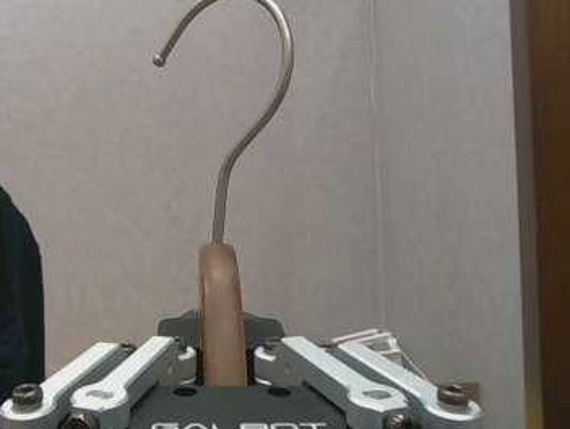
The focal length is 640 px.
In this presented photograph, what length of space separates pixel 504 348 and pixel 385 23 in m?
1.153

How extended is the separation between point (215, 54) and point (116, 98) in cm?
37.7

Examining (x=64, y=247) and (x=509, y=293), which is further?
(x=64, y=247)

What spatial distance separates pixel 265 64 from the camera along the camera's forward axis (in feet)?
7.320

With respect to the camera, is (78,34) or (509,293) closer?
(509,293)

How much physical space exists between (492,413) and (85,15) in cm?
171.6

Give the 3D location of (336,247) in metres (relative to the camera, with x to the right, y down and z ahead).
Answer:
(0.173, 0.114, 2.287)

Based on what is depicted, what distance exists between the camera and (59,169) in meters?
2.034

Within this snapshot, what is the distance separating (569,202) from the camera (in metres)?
0.424

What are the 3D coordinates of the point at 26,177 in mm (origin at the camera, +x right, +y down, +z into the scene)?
(-850, -120, 1998)

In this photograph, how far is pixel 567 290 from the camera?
0.424m

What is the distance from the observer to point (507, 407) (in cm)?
171.8

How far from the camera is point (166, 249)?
2.131m

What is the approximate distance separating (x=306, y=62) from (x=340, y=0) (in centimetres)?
27.7

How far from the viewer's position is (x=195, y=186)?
2159 mm

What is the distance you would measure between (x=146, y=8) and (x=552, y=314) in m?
1.971

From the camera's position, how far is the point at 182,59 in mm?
2133

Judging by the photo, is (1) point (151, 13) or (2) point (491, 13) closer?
(2) point (491, 13)

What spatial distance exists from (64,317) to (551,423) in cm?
185.0

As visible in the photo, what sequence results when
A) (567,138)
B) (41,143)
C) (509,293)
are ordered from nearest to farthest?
(567,138) → (509,293) → (41,143)

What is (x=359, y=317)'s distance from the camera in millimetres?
2300

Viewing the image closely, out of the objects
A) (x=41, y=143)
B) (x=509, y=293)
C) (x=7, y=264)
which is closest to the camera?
(x=7, y=264)

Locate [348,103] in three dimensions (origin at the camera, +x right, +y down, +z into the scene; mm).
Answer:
(219, -400, 2319)
